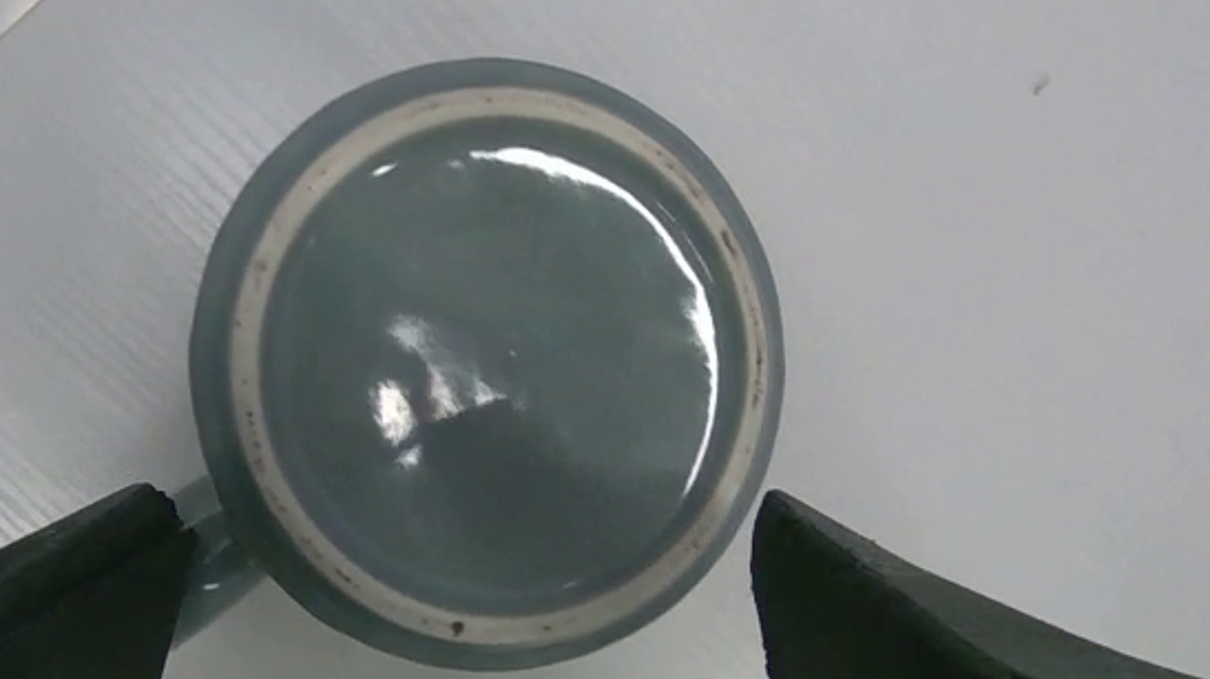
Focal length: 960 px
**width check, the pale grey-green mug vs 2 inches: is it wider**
yes

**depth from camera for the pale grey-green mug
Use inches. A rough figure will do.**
6 inches or so.

